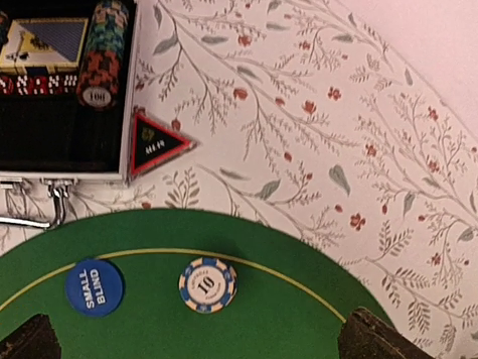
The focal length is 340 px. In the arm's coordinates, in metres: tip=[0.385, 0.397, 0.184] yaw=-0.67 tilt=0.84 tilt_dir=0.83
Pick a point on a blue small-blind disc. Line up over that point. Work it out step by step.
Blue small-blind disc: pixel (94, 282)
Going straight down, the gripper lands at: (182, 311)
Error right in the image ≈ -0.071 m
Error up in the image ≈ 0.022 m
Image right, in the arm's axes = (cos(yaw), sin(yaw)) = (cos(-0.67), sin(-0.67)) = (0.784, -0.621)
Image up, in the arm's axes = (-sin(yaw), cos(yaw)) = (0.621, 0.784)
Move = error right × image right + error up × image up = -0.071 × (0.784, -0.621) + 0.022 × (0.621, 0.784) = (-0.042, 0.061) m
New position = tip + move = (0.385, 0.397) + (-0.042, 0.061) = (0.343, 0.458) m
Length of the move = √((-0.042)² + 0.061²) = 0.074 m
Lined up before the move (within 0.02 m)? 0.074 ≥ 0.02, so no
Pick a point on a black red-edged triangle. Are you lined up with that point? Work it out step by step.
Black red-edged triangle: pixel (158, 143)
Going straight down, the gripper lands at: (182, 311)
Error right in the image ≈ -0.020 m
Error up in the image ≈ 0.143 m
Image right, in the arm's axes = (cos(yaw), sin(yaw)) = (cos(-0.67), sin(-0.67)) = (0.784, -0.621)
Image up, in the arm's axes = (-sin(yaw), cos(yaw)) = (0.621, 0.784)
Move = error right × image right + error up × image up = -0.020 × (0.784, -0.621) + 0.143 × (0.621, 0.784) = (0.073, 0.125) m
New position = tip + move = (0.385, 0.397) + (0.073, 0.125) = (0.458, 0.522) m
Length of the move = √(0.073² + 0.125²) = 0.145 m
Lined up (within 0.02 m)? 0.145 ≥ 0.02, so no
